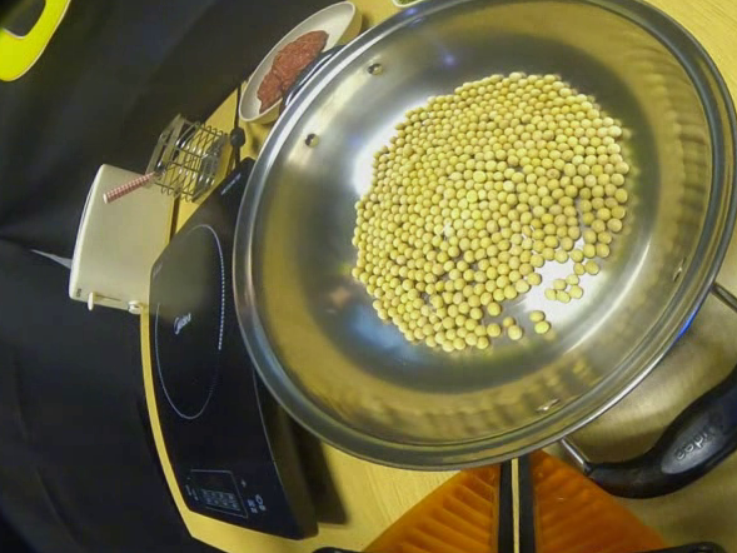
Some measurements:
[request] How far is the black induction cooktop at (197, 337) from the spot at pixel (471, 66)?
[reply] 0.321 metres
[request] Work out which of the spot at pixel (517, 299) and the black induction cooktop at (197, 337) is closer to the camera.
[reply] the spot at pixel (517, 299)
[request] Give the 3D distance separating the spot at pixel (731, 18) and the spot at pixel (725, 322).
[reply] 0.258 metres
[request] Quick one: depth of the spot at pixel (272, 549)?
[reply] 0.311 metres
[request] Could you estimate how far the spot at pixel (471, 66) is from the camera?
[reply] 0.218 metres
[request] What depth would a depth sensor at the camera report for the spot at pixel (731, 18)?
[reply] 0.136 metres
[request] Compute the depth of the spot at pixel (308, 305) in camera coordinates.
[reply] 0.241 metres
